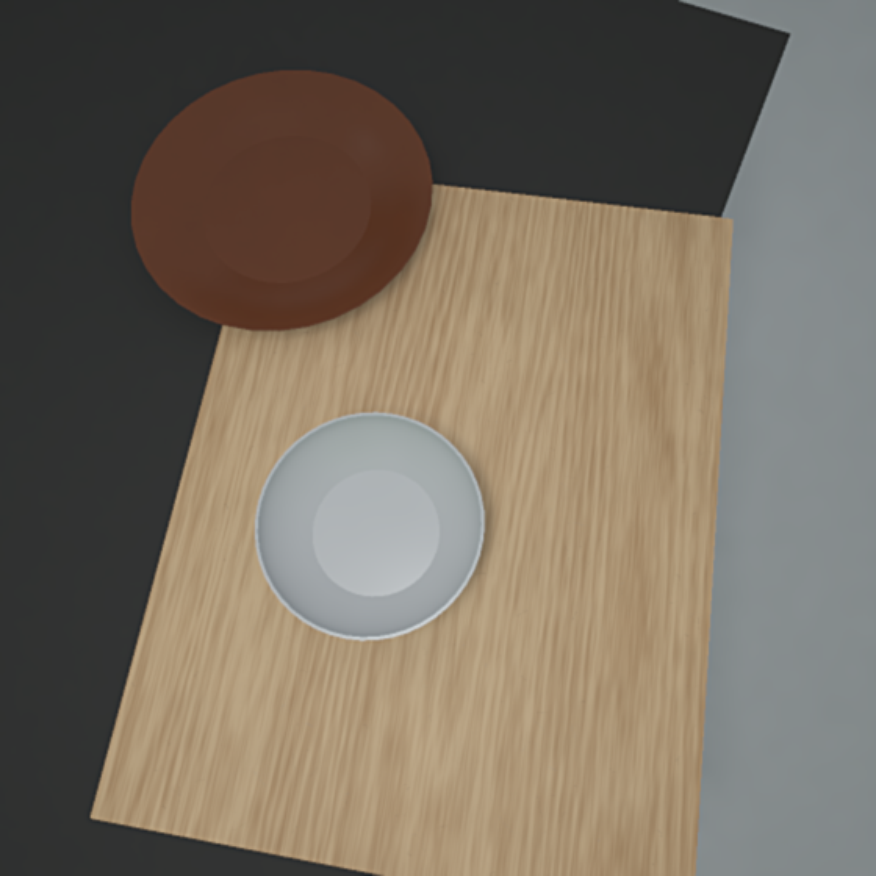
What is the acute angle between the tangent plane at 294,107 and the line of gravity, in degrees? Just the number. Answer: 66
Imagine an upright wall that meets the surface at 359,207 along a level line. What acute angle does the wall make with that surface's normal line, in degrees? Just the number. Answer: 0
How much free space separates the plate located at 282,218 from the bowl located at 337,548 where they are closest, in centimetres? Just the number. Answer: 9.2
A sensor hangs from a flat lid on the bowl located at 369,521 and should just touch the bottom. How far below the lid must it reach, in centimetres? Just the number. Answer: 4.0
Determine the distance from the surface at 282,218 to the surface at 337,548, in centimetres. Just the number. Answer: 29.0
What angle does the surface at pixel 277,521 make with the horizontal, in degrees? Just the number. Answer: 53
